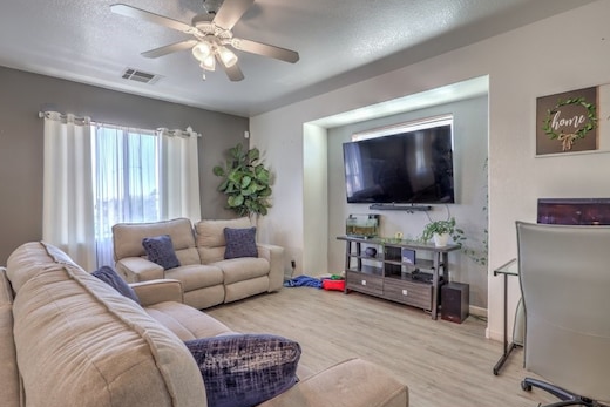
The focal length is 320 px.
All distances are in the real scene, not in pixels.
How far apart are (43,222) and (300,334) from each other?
9.93 feet

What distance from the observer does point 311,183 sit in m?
4.60

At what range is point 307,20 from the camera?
8.20 ft

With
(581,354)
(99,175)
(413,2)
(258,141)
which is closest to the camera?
(581,354)

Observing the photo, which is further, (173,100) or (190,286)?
(173,100)

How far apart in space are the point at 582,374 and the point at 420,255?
7.60 ft

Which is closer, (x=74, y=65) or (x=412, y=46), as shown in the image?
(x=412, y=46)

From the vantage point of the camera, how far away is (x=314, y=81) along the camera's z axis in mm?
3771

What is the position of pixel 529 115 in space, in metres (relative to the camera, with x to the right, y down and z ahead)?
(1.79, -0.70, 2.43)

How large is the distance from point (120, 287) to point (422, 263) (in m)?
2.88

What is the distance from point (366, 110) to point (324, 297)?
90.3 inches

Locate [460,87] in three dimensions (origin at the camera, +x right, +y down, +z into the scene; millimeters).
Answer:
(1468, -1090, 2928)

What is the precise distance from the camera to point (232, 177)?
4937 millimetres

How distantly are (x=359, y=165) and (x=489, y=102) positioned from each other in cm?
170

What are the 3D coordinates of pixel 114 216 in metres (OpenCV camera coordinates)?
(-2.31, 0.16, 4.09)

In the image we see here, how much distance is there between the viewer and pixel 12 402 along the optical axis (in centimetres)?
72

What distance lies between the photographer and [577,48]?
2.20 m

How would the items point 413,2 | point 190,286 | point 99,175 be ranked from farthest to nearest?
point 99,175 > point 190,286 > point 413,2

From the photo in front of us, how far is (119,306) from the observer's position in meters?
0.83

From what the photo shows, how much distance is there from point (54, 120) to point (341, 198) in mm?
3487

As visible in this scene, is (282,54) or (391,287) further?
(391,287)

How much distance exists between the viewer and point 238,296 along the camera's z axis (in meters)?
3.67

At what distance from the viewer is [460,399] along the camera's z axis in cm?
183
